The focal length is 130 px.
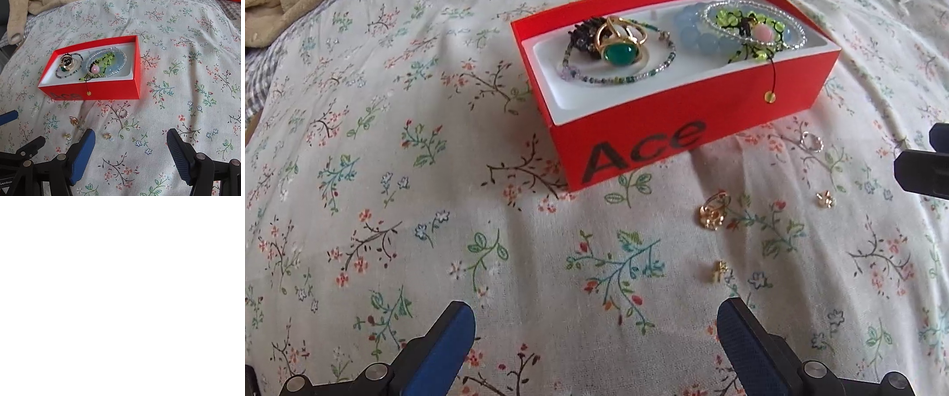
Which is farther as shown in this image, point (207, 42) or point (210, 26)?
point (210, 26)

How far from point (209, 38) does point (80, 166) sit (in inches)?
14.07

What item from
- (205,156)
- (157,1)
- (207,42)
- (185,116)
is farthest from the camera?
(157,1)

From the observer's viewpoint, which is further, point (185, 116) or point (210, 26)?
point (210, 26)

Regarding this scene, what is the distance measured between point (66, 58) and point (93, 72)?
3.47 inches

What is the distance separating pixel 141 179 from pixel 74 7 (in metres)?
0.569

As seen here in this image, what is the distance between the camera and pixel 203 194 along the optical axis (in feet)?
0.126

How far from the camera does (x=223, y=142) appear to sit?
0.455 feet

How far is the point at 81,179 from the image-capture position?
0.508 feet

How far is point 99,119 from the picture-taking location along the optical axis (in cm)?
19.9

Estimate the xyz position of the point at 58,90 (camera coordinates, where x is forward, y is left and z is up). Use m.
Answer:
(0.202, 0.106, 0.013)

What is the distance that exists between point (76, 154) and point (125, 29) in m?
0.321

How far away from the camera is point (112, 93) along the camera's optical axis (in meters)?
0.195

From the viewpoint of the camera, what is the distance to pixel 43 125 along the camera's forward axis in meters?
0.223

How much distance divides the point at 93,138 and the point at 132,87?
88 mm

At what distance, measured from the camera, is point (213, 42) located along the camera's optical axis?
23.5 centimetres

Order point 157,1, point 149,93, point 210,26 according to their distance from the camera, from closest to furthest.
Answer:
point 149,93
point 210,26
point 157,1

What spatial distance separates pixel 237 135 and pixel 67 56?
1.078 ft

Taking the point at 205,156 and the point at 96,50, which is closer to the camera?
the point at 205,156

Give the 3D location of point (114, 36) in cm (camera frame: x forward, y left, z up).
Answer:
(29.6, 1.6, 15.5)

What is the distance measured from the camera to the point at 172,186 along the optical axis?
13.1 centimetres

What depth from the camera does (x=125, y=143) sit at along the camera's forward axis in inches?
6.95

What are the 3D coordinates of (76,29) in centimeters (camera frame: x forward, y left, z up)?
(38.3, 15.8, 23.4)
